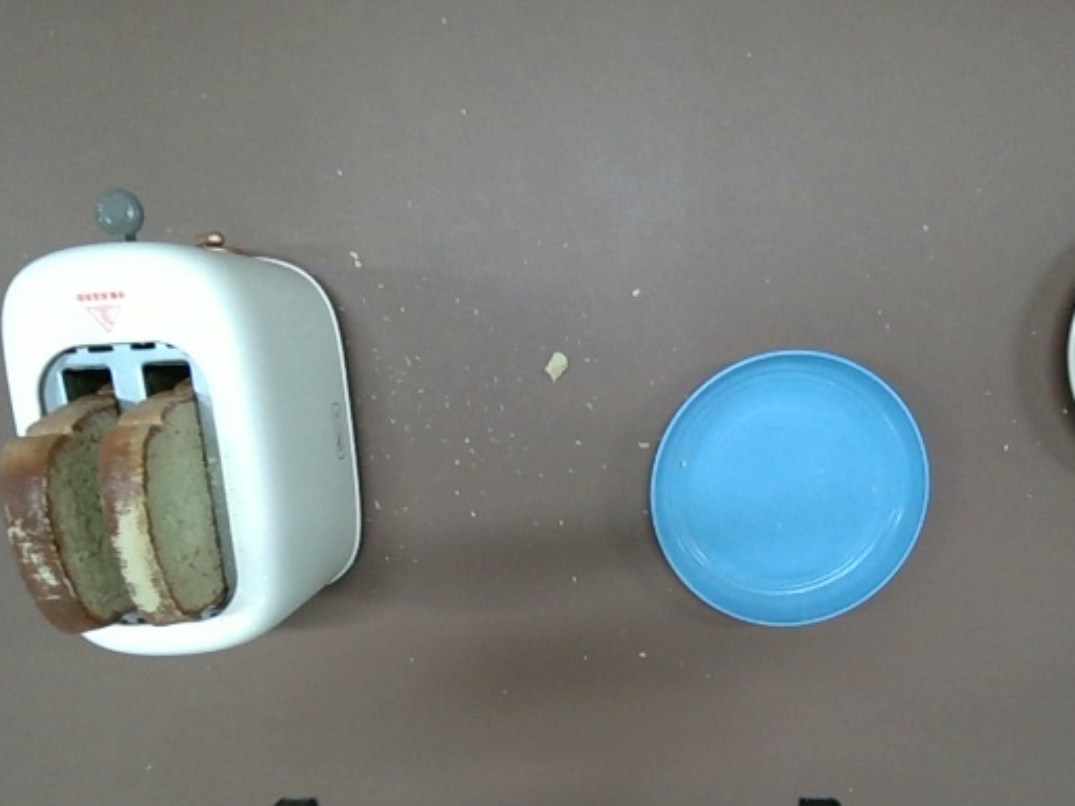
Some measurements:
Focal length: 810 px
After a top-bottom mirror of this image, would the toaster sit in the right or left half? Answer: left
To get the toaster out of the picture by the longest sideways route, do I slide it left or right? Answer: right
